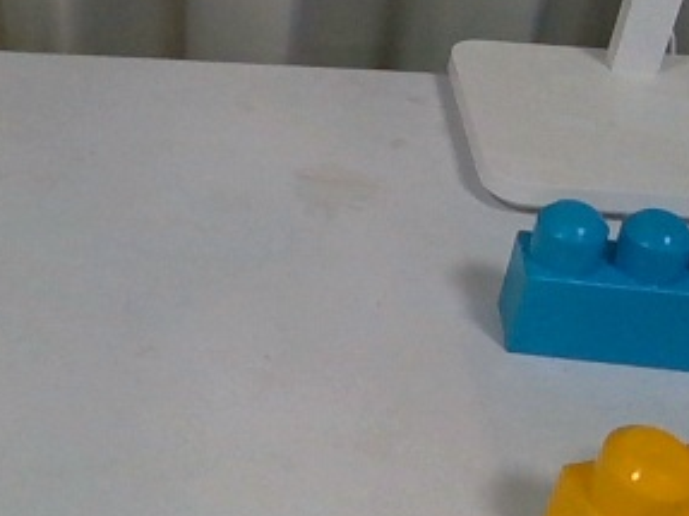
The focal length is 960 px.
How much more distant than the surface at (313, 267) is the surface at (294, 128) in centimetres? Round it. 10 cm.
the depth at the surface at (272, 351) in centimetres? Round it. 37 cm.
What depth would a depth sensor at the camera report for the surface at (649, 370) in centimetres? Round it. 39 cm.
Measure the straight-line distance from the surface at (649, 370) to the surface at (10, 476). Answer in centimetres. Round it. 24 cm.
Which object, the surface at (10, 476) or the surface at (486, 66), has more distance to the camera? The surface at (486, 66).
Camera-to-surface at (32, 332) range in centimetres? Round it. 37 cm.
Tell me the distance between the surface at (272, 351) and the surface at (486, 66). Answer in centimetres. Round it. 27 cm.
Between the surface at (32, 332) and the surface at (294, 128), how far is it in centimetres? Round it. 21 cm.
